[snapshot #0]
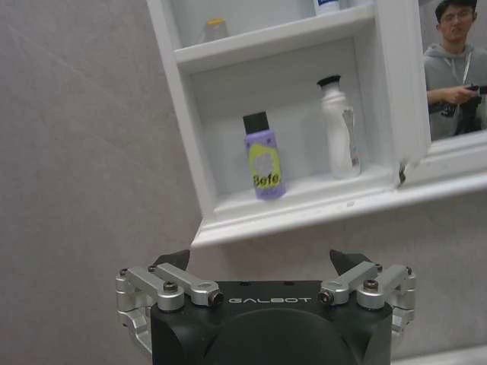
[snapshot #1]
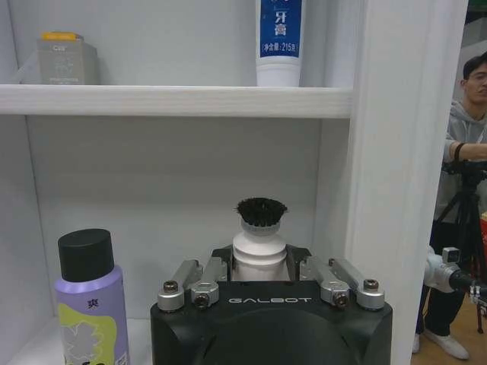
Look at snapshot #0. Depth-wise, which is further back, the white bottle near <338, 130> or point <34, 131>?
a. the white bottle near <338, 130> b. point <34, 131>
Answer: b
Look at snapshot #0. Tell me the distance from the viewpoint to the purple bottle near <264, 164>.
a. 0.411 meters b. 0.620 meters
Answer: a
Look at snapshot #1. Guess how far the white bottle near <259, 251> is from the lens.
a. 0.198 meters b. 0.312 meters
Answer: a
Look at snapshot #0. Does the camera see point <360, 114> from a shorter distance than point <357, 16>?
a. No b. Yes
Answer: a
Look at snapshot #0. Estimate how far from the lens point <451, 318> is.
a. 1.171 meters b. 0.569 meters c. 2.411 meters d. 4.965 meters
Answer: b
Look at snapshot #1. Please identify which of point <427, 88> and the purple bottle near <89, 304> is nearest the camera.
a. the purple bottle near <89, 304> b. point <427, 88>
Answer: b
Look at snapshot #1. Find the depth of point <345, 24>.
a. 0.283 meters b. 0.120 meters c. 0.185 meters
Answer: c
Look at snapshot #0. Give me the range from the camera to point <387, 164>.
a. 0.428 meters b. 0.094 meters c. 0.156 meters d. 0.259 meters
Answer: a
